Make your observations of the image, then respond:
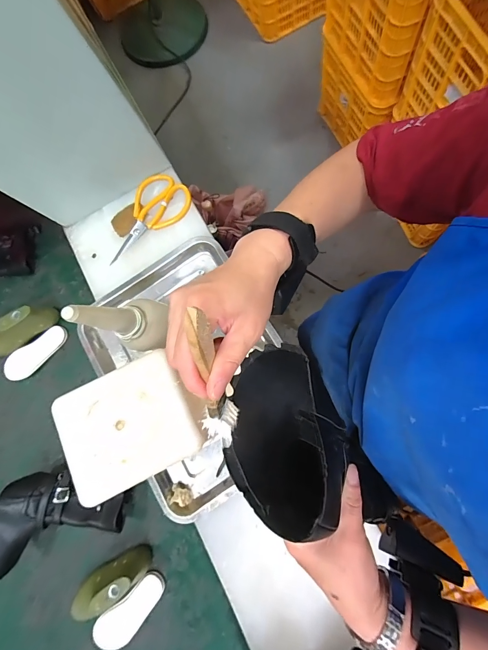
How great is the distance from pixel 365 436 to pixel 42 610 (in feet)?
2.173

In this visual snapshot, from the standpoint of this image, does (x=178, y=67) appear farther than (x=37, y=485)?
Yes

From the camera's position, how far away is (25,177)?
56.0 cm

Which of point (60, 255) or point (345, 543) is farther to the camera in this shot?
point (60, 255)

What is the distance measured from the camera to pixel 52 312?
66.8cm

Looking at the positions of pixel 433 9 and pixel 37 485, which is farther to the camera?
pixel 433 9

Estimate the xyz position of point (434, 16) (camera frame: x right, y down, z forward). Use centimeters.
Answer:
(48.2, -78.0, 67.7)

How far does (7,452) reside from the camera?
0.674 metres

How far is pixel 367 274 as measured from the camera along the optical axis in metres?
1.273

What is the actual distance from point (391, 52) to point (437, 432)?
1152 mm

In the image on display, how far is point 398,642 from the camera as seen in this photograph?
0.242 m

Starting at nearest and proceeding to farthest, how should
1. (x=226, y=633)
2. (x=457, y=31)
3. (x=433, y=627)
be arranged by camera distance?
(x=433, y=627), (x=226, y=633), (x=457, y=31)

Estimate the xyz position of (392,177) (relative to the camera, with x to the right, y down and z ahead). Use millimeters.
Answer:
(131, -130, 250)

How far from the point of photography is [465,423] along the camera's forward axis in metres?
0.176

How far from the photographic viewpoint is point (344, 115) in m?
1.253

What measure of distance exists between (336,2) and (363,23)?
21.4 cm

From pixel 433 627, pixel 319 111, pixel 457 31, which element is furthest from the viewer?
pixel 319 111

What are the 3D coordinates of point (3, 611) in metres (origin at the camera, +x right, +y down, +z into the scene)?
(-0.398, 0.479, 0.632)

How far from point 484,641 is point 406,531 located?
82mm

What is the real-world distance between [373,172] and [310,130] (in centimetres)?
144.3

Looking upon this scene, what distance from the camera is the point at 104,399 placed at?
39.7cm

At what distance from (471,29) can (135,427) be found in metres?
1.039

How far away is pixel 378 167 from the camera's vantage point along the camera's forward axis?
0.262 m
